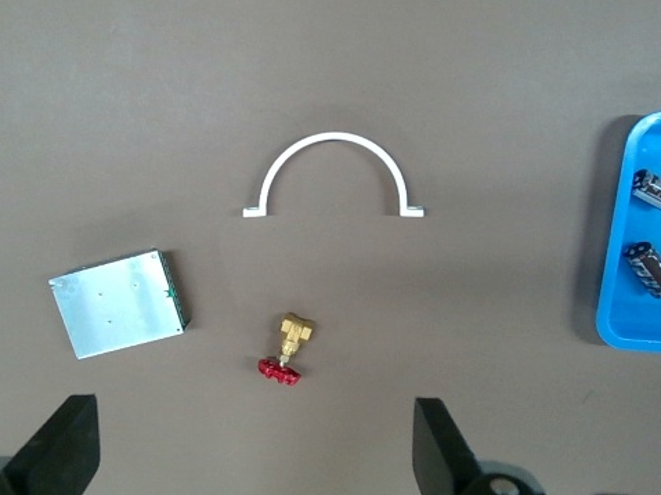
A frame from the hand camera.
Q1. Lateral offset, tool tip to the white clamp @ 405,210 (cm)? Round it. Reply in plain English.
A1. Close to 14 cm to the right.

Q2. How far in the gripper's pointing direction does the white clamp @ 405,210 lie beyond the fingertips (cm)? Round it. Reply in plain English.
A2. Approx. 43 cm.

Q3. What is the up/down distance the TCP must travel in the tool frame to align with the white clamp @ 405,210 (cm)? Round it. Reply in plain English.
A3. 4 cm up.

